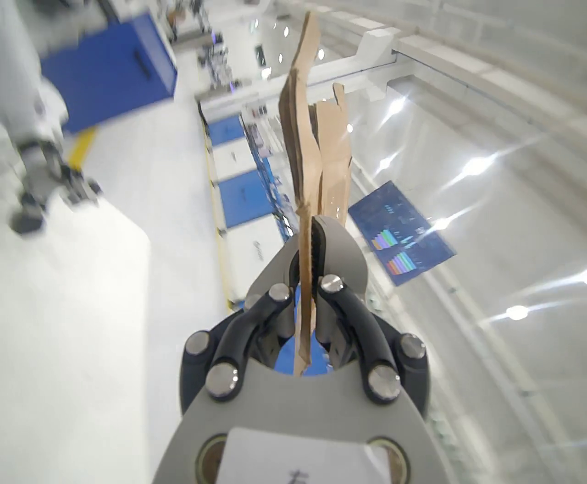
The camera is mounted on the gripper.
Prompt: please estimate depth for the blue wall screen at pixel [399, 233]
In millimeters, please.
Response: 4285 mm

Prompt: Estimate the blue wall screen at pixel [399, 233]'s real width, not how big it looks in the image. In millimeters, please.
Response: 1135 mm

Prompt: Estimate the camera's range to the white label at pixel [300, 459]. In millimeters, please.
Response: 44 mm

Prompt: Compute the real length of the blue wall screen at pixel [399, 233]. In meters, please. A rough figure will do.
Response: 1.85 m

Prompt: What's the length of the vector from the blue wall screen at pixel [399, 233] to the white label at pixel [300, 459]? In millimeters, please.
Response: 4646 mm

